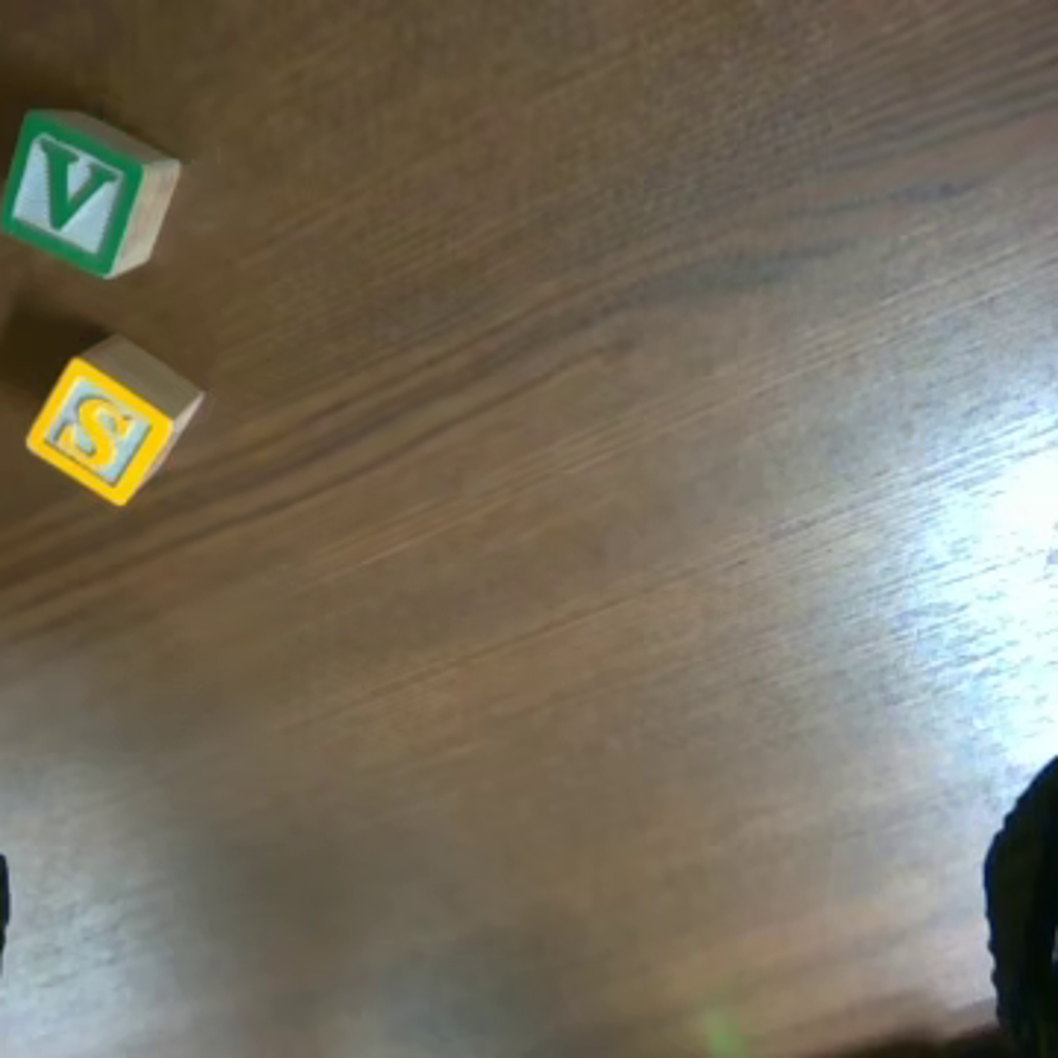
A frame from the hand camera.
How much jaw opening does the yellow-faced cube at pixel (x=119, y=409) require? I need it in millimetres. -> Roughly 32 mm.
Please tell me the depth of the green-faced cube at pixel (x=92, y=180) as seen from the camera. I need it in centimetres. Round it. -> Somewhere near 23 cm.
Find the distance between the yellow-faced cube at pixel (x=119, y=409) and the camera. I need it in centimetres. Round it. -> Its depth is about 25 cm.
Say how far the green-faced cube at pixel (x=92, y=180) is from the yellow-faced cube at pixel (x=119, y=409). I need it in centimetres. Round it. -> Somewhere around 6 cm.
